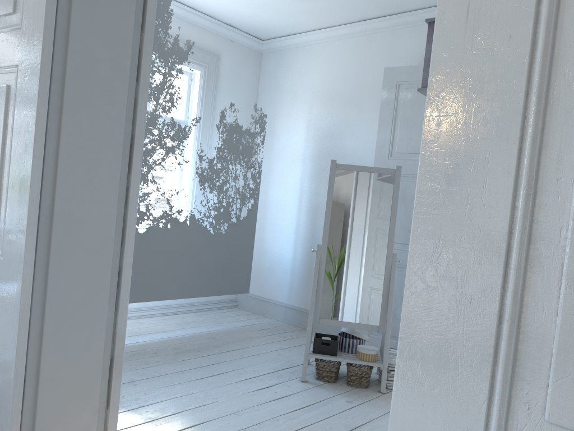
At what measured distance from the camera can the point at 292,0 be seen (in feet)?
13.3

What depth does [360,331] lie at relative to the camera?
13.5 feet

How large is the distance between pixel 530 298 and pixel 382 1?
12.6 ft

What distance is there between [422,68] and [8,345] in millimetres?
3431

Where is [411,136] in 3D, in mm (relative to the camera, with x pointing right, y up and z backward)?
(986, 695, -3928)

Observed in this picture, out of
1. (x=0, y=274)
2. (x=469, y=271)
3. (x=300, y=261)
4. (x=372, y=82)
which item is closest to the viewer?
(x=469, y=271)

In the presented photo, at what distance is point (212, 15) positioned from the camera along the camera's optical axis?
459cm

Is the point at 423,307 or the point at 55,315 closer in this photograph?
the point at 423,307

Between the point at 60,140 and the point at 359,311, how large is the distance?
7.71 ft

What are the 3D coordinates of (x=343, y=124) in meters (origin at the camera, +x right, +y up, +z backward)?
(0.52, 0.91, -4.55)

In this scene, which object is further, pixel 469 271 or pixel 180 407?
pixel 180 407

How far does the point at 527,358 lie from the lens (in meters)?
0.56

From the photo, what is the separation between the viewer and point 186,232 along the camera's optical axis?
4.15 m

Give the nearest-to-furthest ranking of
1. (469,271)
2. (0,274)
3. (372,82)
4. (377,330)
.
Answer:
(469,271) < (0,274) < (377,330) < (372,82)

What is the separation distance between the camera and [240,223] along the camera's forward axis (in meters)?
4.60

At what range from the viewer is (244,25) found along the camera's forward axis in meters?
4.76

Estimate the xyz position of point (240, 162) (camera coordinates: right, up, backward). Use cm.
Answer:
(-43, 56, -452)

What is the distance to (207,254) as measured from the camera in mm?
4339

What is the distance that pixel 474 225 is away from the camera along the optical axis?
23.4 inches

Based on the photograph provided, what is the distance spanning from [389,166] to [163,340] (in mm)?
2255

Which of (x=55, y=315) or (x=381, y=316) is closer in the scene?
(x=55, y=315)

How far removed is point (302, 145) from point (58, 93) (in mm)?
3454

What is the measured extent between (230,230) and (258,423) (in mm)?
2193
